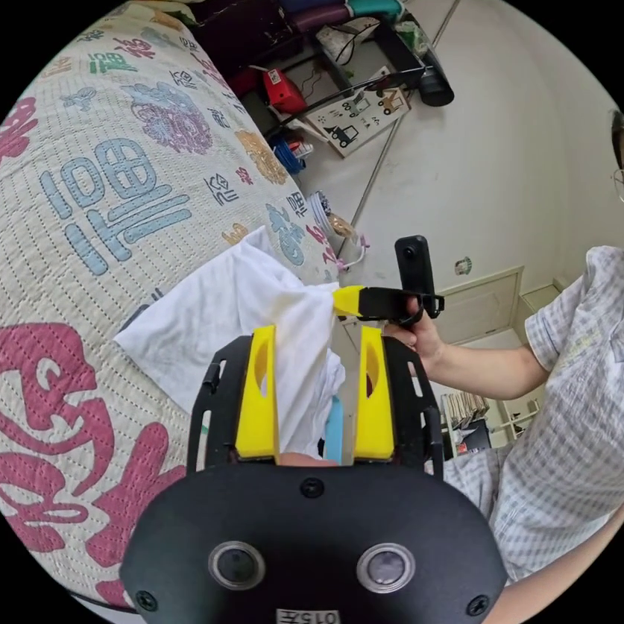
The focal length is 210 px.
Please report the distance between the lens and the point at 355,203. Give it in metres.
1.63
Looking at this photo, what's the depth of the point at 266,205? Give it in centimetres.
44
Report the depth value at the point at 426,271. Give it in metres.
0.24
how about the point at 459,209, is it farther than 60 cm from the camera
yes
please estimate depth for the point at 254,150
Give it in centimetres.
45
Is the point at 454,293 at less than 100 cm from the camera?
no
